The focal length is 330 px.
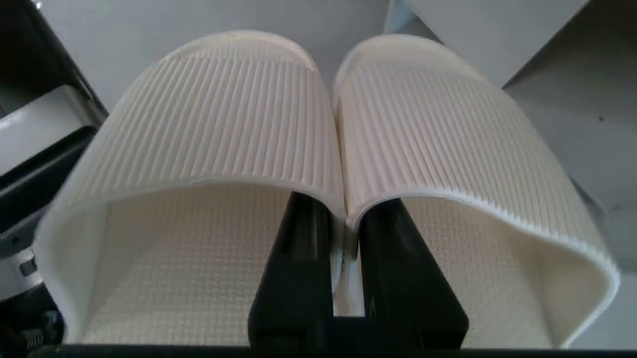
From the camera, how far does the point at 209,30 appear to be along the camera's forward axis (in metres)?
0.773

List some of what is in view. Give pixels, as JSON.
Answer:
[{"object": "white slippers", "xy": [328, 139]}]
